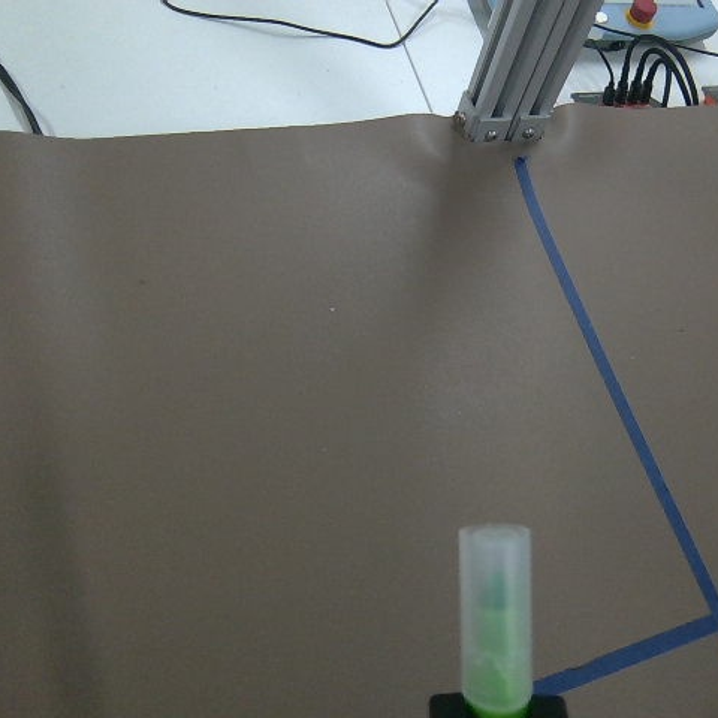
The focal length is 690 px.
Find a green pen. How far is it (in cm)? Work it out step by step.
Location: (494, 549)
Edge pixels: (461, 621), (530, 621)
Apparent span = 530 − 461 = 69 px
Actual span ≈ 1.5 cm
Depth = focal length × actual span ÷ apparent span = 690 × 1.5 ÷ 69 = 15.0 cm
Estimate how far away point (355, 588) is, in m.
0.37
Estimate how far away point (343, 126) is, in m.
0.51
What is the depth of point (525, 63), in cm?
47.8
